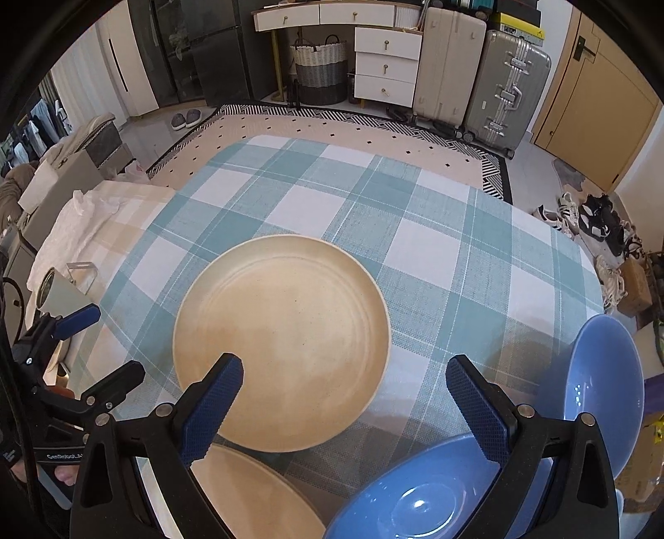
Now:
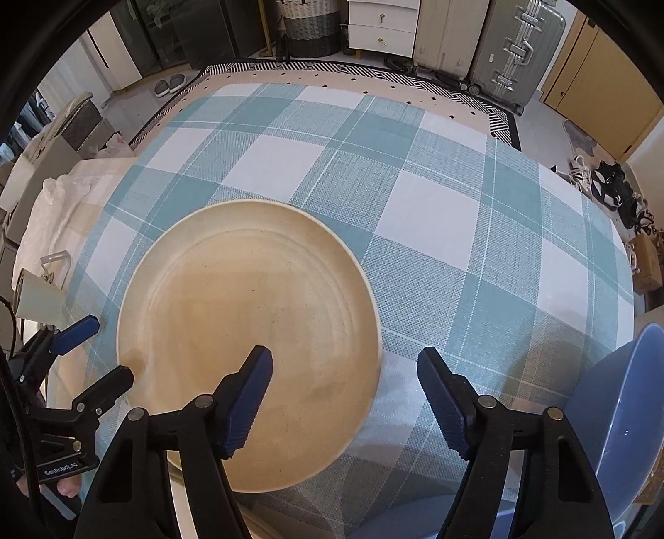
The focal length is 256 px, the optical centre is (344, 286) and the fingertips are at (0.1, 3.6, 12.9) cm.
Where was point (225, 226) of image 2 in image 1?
[273, 253]
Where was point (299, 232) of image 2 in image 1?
[333, 261]
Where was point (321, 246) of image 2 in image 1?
[349, 272]
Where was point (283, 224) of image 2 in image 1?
[321, 254]
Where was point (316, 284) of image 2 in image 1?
[343, 296]
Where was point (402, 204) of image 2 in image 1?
[403, 243]
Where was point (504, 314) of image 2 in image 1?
[480, 320]
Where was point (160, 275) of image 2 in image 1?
[215, 287]
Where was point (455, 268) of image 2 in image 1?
[441, 288]
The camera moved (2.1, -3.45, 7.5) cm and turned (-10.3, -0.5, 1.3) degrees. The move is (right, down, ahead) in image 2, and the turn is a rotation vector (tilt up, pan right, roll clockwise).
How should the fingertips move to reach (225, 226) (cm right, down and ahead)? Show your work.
Match in image 1: (273, 253)
Lens distortion: too large to triangulate
Estimated depth ≈ 19.1 cm
Right of the camera ≈ -9.9 cm
Down from the camera ≈ -5.0 cm
From the fingertips = (right, down, depth) − fingertips = (-9.9, -5.0, 19.1) − (0.1, 3.6, 12.9) = (-10.0, -8.6, 6.2) cm
Between the fingers? no
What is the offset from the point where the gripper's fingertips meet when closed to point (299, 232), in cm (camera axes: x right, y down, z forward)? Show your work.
Match in image 1: (333, 261)
Lens distortion: small
Corrected for the turn = (333, 261) rotated by (10.3, 0.5, -1.3) degrees = (334, 213)
Parallax in x = 334 − 299 = 35 px
Pixels from centre = 334 − 344 = -10 px
Depth = (focal length × move right − pixels from centre × move ahead) / parallax = (256 × 2.1 − (-10) × 7.5) / 35 = (537.6 − (-75)) / 35 = 612.6 / 35 = 17.5 cm
Right of the camera ≈ -3.2 cm
Down from the camera ≈ -3.8 cm
From the fingertips = (right, down, depth) − fingertips = (-3.2, -3.8, 17.5) − (0.1, 3.6, 12.9) = (-3.3, -7.4, 4.6) cm
Between the fingers? no
